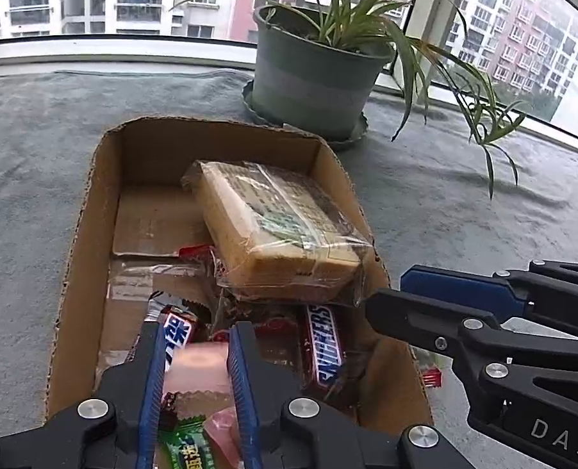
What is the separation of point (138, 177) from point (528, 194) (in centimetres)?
51.9

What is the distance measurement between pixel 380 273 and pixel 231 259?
8.7 centimetres

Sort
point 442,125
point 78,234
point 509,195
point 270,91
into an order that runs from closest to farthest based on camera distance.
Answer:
point 78,234 → point 270,91 → point 509,195 → point 442,125

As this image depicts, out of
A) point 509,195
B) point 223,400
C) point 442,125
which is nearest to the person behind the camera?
point 223,400

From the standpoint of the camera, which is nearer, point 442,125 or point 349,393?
point 349,393

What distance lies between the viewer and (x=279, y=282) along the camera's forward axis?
202 millimetres

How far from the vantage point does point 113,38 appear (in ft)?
1.496

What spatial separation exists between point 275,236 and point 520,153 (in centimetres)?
60.9

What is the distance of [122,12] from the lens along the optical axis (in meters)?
0.435

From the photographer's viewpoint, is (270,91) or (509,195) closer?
(270,91)

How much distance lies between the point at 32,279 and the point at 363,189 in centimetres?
29.9

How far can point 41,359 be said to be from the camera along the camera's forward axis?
184 millimetres

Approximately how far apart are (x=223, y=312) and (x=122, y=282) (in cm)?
7.3

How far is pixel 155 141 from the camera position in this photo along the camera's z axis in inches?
10.85

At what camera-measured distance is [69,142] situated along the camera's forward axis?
0.318 metres

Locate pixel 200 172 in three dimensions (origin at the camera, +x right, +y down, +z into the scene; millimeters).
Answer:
(-57, -41, 251)

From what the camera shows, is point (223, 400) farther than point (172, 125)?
No

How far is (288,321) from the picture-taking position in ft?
0.760

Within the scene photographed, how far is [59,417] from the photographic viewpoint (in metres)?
0.065

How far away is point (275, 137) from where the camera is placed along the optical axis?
0.296 meters

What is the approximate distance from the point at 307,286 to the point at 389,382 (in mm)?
70

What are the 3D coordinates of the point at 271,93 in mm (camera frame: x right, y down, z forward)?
(-14, -141, 380)

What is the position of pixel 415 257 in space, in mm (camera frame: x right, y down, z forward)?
(113, 20, 336)
